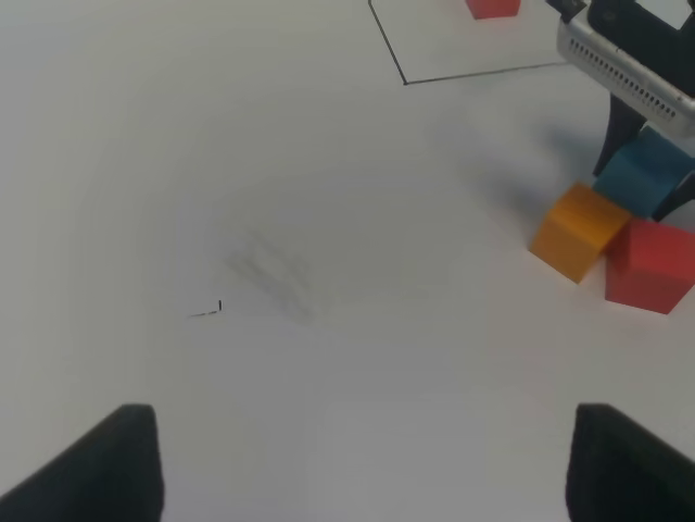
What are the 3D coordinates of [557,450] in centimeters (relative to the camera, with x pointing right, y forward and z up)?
(10.8, 35.2, -9.8)

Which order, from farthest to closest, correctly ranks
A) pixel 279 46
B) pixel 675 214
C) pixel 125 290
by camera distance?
pixel 279 46 > pixel 675 214 > pixel 125 290

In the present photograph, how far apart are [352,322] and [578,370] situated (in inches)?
5.20

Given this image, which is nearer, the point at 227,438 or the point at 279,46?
the point at 227,438

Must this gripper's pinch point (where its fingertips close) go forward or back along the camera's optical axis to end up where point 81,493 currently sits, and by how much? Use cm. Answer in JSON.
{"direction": "back", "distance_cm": 3.4}

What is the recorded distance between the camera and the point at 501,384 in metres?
0.371

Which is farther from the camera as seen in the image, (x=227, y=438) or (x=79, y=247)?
(x=79, y=247)

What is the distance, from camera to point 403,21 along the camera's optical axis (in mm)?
547

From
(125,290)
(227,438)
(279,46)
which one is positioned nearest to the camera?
(227,438)

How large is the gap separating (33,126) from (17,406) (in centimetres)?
20.7

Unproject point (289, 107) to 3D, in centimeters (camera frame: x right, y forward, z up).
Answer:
(-4.7, 48.4, 11.6)

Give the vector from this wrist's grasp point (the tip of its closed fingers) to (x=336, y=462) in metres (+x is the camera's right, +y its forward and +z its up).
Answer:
(-0.012, 0.218, -0.072)

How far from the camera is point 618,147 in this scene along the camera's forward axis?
38.8 cm

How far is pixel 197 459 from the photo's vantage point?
339mm

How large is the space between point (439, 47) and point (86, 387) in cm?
36.5

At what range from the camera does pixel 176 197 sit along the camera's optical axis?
43.2 cm

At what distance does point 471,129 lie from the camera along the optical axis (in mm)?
481

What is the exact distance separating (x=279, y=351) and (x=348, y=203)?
0.116 metres

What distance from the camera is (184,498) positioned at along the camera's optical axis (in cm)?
32.8

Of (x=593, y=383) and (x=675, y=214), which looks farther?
(x=675, y=214)

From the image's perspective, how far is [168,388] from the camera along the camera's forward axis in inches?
14.13

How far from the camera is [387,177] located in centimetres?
45.2

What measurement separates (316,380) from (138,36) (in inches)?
12.66

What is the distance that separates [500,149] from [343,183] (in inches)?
4.62

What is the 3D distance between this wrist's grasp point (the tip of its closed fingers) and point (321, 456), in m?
0.231

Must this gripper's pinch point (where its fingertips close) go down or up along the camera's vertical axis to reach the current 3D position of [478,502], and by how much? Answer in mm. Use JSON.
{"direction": "down", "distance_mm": 90}

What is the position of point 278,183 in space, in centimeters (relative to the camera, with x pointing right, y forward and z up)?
(-5.0, 44.3, 5.5)
